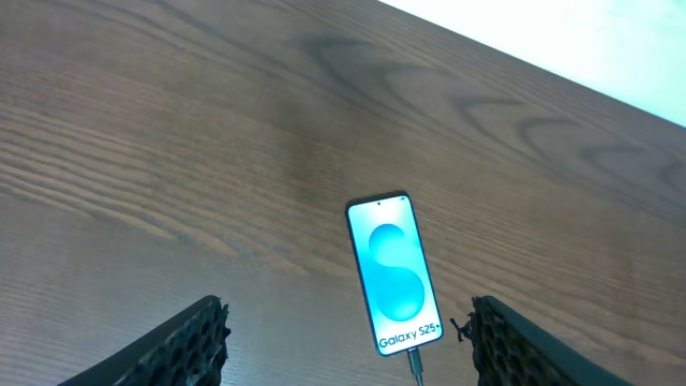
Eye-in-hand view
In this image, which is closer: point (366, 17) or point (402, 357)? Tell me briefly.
Looks like point (402, 357).

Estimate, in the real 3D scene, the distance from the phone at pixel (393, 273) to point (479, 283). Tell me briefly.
About 108 mm apart.

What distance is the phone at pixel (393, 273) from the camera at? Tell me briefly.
Looks like 364 mm.

